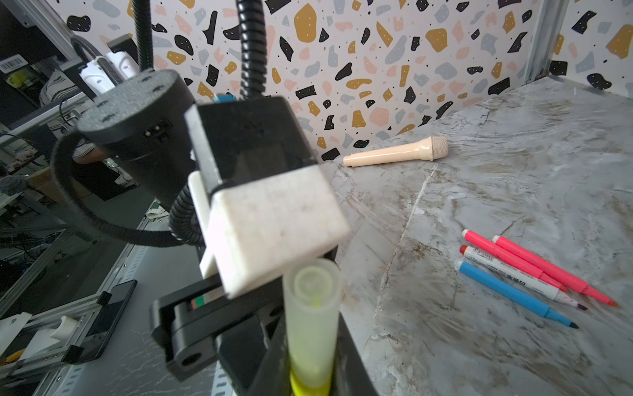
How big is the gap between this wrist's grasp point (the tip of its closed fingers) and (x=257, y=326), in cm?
2.5

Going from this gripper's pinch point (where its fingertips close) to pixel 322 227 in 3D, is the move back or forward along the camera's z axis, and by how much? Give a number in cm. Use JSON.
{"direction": "back", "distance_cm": 4.0}

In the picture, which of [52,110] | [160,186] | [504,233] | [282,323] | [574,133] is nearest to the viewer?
[282,323]

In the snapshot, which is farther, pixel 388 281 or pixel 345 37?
pixel 345 37

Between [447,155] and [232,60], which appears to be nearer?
[447,155]

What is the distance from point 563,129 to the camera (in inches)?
16.85

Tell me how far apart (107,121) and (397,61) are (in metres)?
0.625

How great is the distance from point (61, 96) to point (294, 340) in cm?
89.5

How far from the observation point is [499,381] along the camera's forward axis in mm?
244

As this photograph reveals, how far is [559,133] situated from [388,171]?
31.7cm

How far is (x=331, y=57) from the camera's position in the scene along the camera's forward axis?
1.798 ft

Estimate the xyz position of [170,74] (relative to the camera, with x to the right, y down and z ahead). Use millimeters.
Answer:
(-82, -66, 129)

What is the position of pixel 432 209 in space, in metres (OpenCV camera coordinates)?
(0.225, 0.021, 0.415)

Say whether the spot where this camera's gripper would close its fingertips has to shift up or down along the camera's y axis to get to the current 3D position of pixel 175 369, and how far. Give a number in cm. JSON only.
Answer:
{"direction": "down", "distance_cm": 2.2}

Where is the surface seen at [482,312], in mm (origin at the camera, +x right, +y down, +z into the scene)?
(222, 141, 289)

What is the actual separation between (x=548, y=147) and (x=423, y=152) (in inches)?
8.34

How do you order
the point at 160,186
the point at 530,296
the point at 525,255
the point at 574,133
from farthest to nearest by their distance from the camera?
1. the point at 574,133
2. the point at 525,255
3. the point at 530,296
4. the point at 160,186

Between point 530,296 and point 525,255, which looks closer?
point 530,296

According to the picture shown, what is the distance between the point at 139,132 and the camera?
11.1 centimetres

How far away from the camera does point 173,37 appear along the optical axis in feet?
1.631

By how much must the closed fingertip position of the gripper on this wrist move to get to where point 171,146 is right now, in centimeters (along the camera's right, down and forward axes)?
(-7.8, -7.6, 2.6)

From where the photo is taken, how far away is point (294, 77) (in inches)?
22.37

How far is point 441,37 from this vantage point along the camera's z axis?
539 millimetres

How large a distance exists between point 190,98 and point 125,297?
636 millimetres

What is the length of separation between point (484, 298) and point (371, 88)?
504mm

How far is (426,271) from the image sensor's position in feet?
1.138

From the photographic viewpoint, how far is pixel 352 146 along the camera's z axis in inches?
27.41
